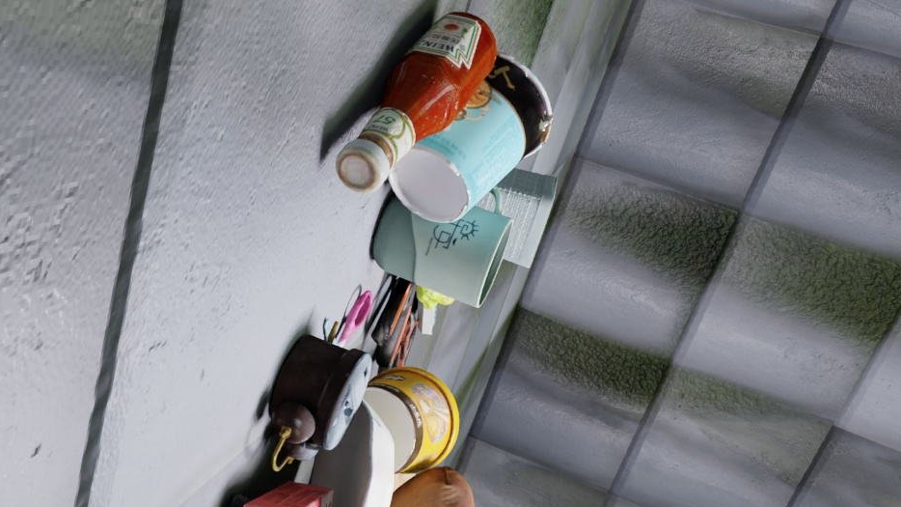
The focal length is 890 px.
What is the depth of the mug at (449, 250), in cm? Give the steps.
Endpoints: (375, 222), (500, 264)
Physical size ≈ 11.8 cm
Apparent size = √((500 − 375)² + (264 − 222)²) = 132 px
Distance from the camera = focal length × physical size / apparent size = 890 × 11.8 / 132 = 79.6 cm
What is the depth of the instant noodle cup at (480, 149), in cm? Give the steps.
Endpoints: (538, 80), (412, 213)
Physical size ≈ 15.4 cm
Apparent size = √((538 − 412)² + (213 − 80)²) = 183 px
Distance from the camera = focal length × physical size / apparent size = 890 × 15.4 / 183 = 74.9 cm
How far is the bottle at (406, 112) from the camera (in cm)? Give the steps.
Endpoints: (483, 20), (347, 187)
Physical size ≈ 15.4 cm
Apparent size = √((483 − 347)² + (187 − 20)²) = 215 px
Distance from the camera = focal length × physical size / apparent size = 890 × 15.4 / 215 = 63.7 cm
